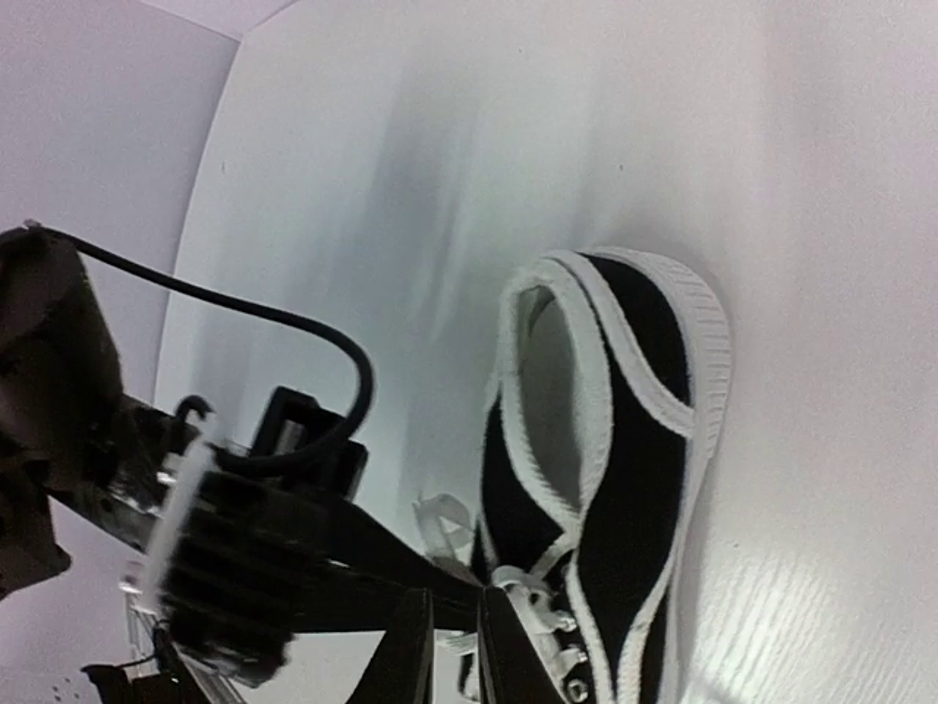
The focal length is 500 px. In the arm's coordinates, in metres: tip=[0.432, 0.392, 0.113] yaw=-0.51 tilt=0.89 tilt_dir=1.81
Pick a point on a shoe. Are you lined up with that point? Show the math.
Shoe: pixel (610, 387)
Spot straight below the gripper: (571, 555)
Error right in the picture ≈ 0.018 m
Error up in the picture ≈ 0.046 m
Picture right, in the arm's axes = (cos(yaw), sin(yaw)) = (cos(-0.51), sin(-0.51)) = (0.873, -0.488)
Picture up, in the arm's axes = (-sin(yaw), cos(yaw)) = (0.488, 0.873)
Move = error right · picture right + error up · picture up = 0.018 · (0.873, -0.488) + 0.046 · (0.488, 0.873) = (0.038, 0.031) m
New position = tip + move = (0.432, 0.392) + (0.038, 0.031) = (0.470, 0.423) m
Length of the move = √(0.038² + 0.031²) = 0.049 m
Lined up (within 0.02 m)? 0.049 ≥ 0.02, so no
